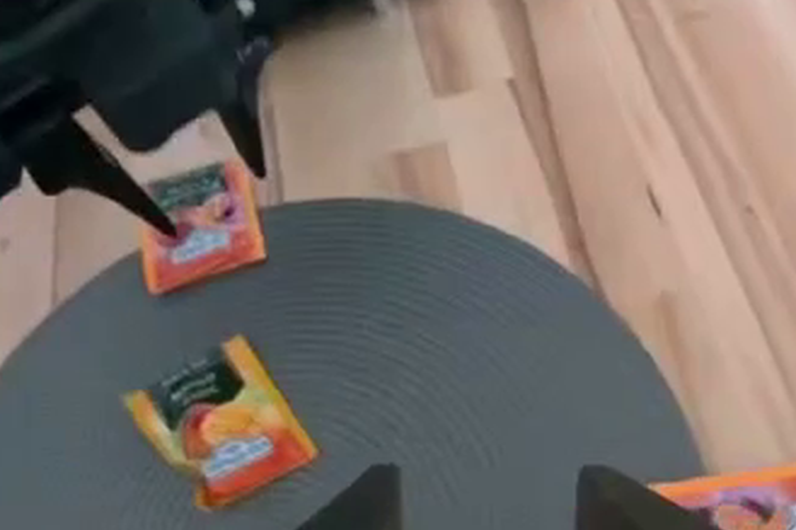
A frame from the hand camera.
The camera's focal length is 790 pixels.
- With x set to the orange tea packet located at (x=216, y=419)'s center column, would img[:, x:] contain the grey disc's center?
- Yes
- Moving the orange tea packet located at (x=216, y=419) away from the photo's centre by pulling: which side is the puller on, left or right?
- Left
